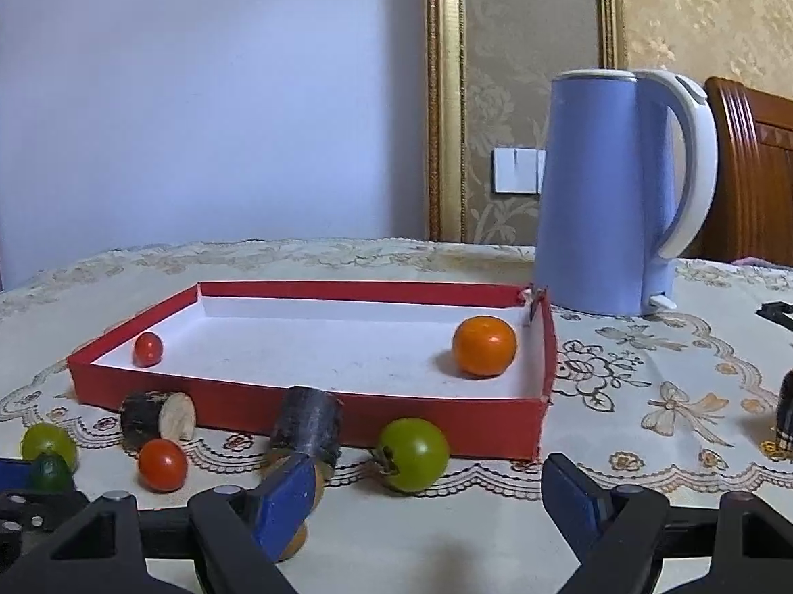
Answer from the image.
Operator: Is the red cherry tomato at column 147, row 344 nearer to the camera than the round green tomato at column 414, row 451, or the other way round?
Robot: the round green tomato
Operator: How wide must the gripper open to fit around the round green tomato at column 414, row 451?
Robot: 32 mm
